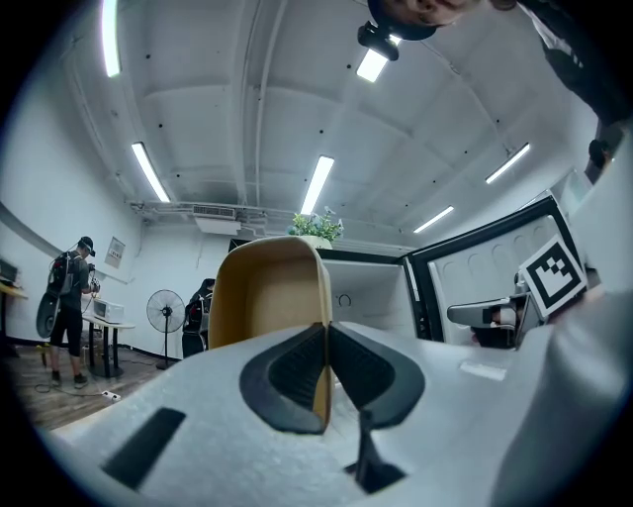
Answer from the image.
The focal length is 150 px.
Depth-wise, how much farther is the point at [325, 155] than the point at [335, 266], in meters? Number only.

1.35

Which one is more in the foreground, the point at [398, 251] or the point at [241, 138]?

point at [241, 138]

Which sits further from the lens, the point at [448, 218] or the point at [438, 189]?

point at [448, 218]

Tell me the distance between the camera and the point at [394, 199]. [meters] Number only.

3.58

